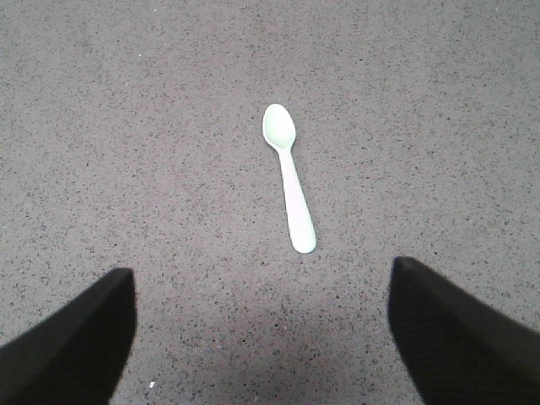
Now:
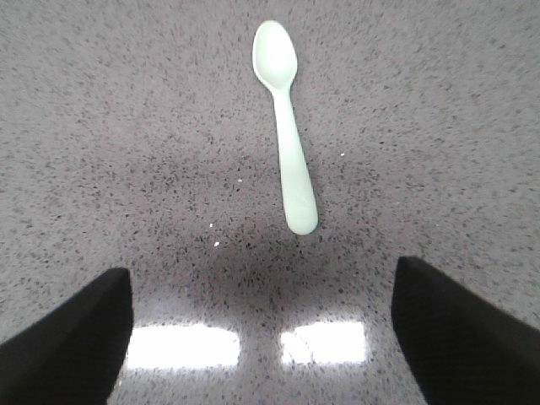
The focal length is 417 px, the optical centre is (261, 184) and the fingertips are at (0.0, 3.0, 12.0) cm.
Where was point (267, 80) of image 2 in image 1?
[273, 143]
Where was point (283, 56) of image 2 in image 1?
[286, 127]
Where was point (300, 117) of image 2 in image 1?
[300, 169]
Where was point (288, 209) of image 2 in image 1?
[293, 234]
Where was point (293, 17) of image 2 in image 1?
[291, 102]
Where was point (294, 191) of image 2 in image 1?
[297, 219]
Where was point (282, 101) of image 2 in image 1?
[285, 157]
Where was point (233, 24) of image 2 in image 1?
[248, 108]
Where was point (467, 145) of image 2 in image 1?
[427, 187]
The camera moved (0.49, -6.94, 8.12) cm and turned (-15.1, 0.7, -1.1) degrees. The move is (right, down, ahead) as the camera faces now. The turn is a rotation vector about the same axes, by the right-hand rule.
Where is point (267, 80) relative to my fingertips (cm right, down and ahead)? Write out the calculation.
In image 1: (273, 143)
Lens distortion: small
Corrected for the turn = (273, 143) rotated by (15.1, -0.7, 1.1) degrees = (270, 27)
Parallax in y = 27 − 80 = -53 px
Pixels from centre = 27 − 184 = -157 px
Depth = (focal length × move down − pixels from centre × move ahead) / parallax = (417 × (-6.94) − (-157) × 8.12) / (-53) = (-2893.98 − (-1274.84)) / (-53) = -1619.14 / (-53) = 30.5 cm
Right of the camera = (x − centre x) × depth / focal length = (267 − 261) × 30.5 / 417 = 0.4 cm
Down from the camera = (y − centre y) × depth / focal length = (80 − 184) × 30.5 / 417 = -7.6 cm
From the fingertips = (right, down, depth) − fingertips = (0.4, -7.6, 30.5) − (0.0, 3.0, 12.0) = (0.4, -10.6, 18.5) cm
Between the fingers? no
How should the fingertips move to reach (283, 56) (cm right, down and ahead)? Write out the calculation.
In image 1: (286, 127)
Lens distortion: small
Corrected for the turn = (286, 127) rotated by (15.1, -0.7, 1.1) degrees = (285, 9)
Parallax in y = 9 − 56 = -47 px
Pixels from centre = 9 − 184 = -175 px
Depth = (focal length × move down − pixels from centre × move ahead) / parallax = (417 × (-6.94) − (-175) × 8.12) / (-47) = (-2893.98 − (-1421)) / (-47) = -1472.98 / (-47) = 31.3 cm
Right of the camera = (x − centre x) × depth / focal length = (283 − 261) × 31.3 / 417 = 1.7 cm
Down from the camera = (y − centre y) × depth / focal length = (56 − 184) × 31.3 / 417 = -9.6 cm
From the fingertips = (right, down, depth) − fingertips = (1.7, -9.6, 31.3) − (0.0, 3.0, 12.0) = (1.7, -12.6, 19.3) cm
Between the fingers? no
